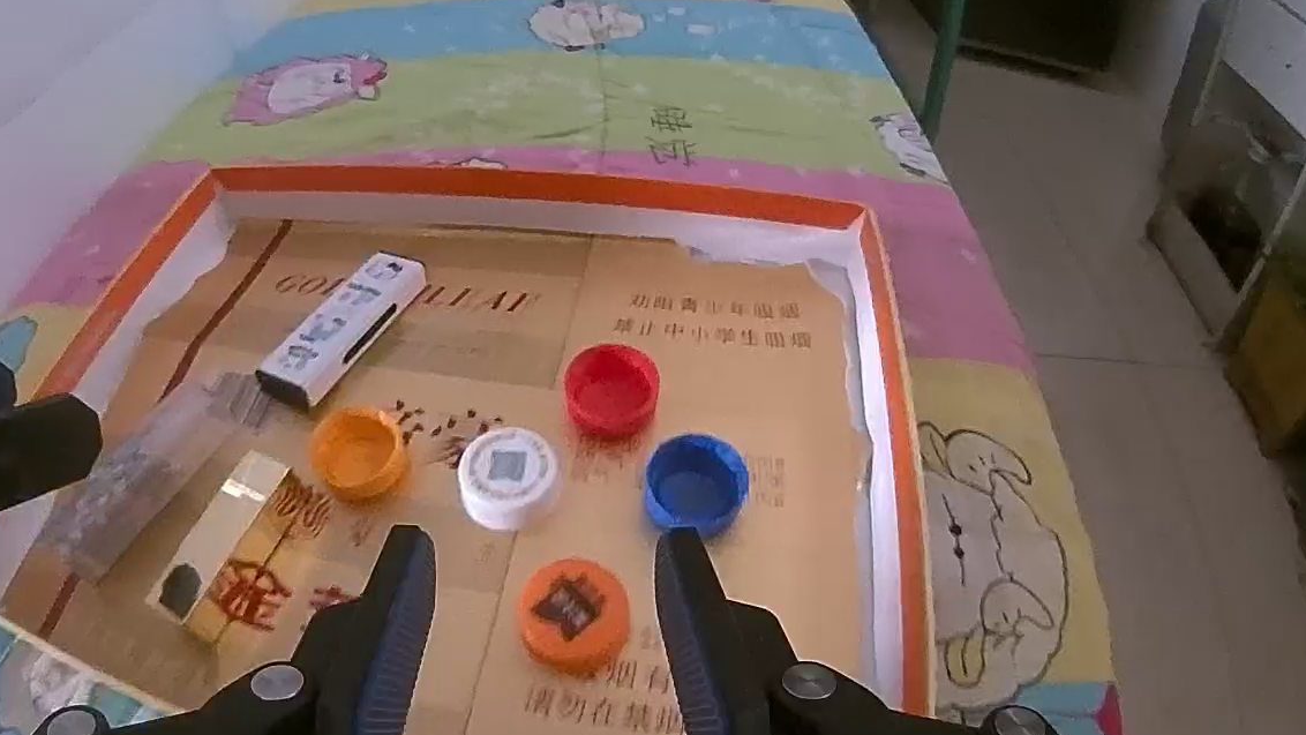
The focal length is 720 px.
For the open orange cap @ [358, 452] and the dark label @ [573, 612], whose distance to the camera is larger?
The open orange cap, it's more distant.
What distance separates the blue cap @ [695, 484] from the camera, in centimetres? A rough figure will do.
Somewhere near 21 cm.
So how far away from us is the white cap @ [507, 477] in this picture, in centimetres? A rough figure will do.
Looks like 20 cm.
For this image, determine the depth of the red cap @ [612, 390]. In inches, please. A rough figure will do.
The camera is 9 in from the red cap @ [612, 390].
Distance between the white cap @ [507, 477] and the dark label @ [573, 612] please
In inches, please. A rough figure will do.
Around 2 in.
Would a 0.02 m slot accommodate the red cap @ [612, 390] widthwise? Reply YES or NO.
NO
